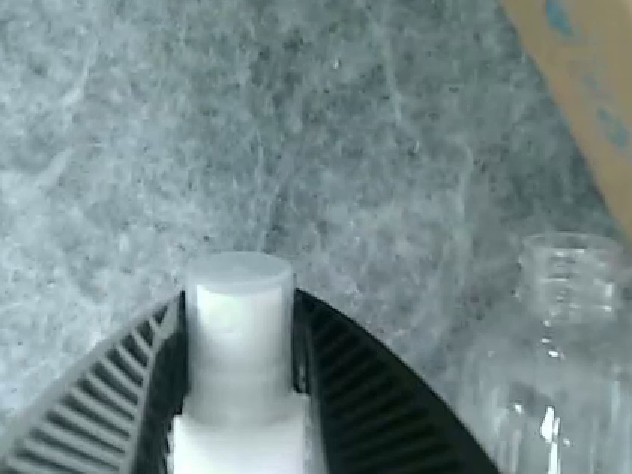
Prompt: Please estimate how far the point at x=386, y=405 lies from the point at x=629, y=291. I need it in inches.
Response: 3.2 inches

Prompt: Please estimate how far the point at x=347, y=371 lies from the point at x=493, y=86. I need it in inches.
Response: 2.8 inches

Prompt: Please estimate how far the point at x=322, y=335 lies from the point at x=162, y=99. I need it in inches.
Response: 2.5 inches

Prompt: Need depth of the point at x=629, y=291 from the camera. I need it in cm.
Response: 15.7 centimeters

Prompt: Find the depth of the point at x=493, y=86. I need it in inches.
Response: 5.7 inches

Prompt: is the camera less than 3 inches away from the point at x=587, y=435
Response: nope

